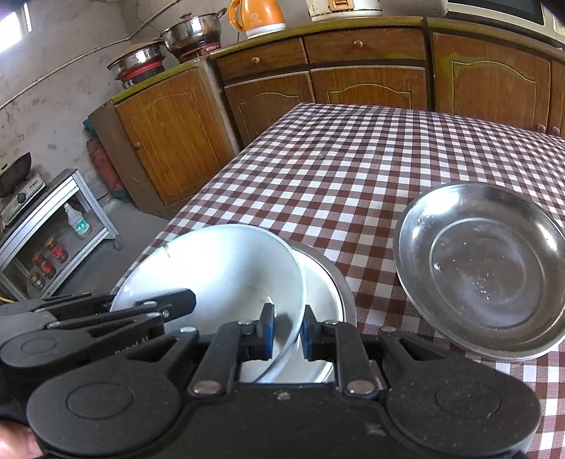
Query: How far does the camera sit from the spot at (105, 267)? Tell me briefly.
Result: 44.5 inches, roughly.
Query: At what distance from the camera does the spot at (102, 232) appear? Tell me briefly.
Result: 43.0 inches or so.
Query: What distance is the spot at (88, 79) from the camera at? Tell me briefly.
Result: About 46.7 inches from the camera.
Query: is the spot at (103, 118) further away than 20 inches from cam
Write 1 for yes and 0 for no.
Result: 1
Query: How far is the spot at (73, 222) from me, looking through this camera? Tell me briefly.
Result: Estimated at 38.8 inches.
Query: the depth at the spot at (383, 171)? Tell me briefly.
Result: Approximately 13.7 inches.
